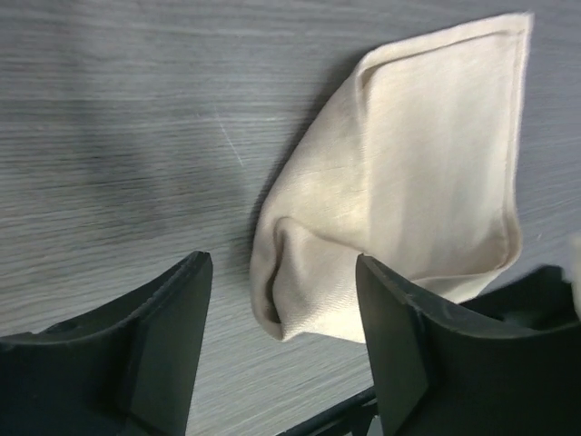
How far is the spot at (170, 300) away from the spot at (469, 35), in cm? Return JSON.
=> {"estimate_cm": 24.3}
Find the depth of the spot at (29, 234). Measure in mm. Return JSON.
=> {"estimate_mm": 138}
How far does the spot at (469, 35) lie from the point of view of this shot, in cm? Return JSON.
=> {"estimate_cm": 22.8}
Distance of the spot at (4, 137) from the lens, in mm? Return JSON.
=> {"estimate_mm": 125}
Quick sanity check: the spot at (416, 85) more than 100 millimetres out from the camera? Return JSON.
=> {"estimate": true}
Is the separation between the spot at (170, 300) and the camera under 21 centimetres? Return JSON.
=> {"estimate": true}
